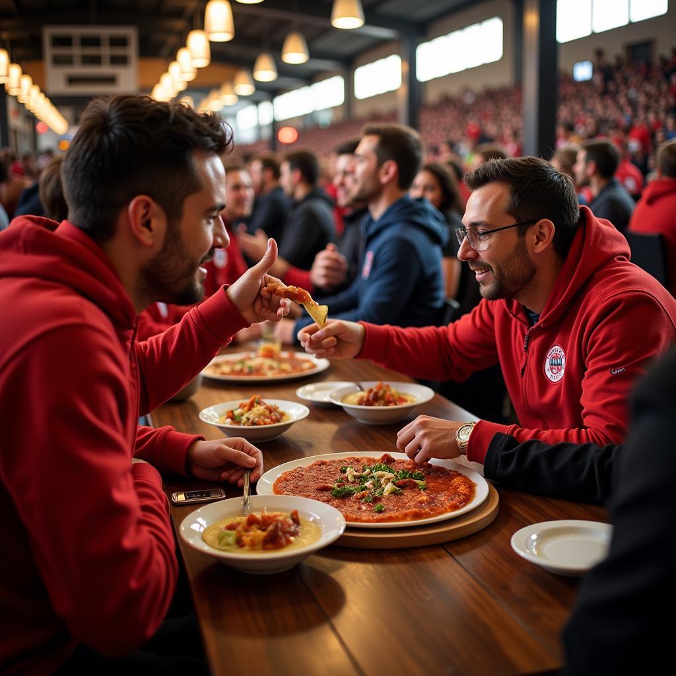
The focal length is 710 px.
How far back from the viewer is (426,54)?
54.0 ft

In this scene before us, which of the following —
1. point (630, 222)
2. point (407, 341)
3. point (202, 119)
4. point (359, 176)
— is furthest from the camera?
point (630, 222)

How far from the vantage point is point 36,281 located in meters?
1.21

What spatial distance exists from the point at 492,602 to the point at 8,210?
691 centimetres

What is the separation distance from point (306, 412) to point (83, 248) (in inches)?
42.8

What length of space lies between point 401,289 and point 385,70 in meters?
16.5

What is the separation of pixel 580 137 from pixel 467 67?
6994mm

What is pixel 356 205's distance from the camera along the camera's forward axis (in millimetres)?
4090

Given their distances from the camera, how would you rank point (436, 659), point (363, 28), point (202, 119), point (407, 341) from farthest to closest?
point (363, 28)
point (407, 341)
point (202, 119)
point (436, 659)

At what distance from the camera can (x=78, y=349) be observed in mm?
1111

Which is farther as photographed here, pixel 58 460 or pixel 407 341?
pixel 407 341

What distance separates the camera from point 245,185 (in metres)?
5.00

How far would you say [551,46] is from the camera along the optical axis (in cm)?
693

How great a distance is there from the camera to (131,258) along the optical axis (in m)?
1.38

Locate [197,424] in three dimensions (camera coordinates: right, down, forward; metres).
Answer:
(-0.45, 0.27, 2.27)

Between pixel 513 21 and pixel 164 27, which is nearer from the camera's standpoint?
pixel 513 21

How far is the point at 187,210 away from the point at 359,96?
19.8m

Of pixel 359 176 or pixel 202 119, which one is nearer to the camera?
pixel 202 119

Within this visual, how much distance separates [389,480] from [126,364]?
0.67 m

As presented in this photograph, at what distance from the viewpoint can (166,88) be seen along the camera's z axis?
13.7 m

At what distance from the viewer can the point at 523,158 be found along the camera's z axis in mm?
2150

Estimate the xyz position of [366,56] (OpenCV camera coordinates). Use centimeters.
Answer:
(75, -755, 1909)

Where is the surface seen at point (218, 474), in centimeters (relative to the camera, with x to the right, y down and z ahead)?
(-30, 34, 176)
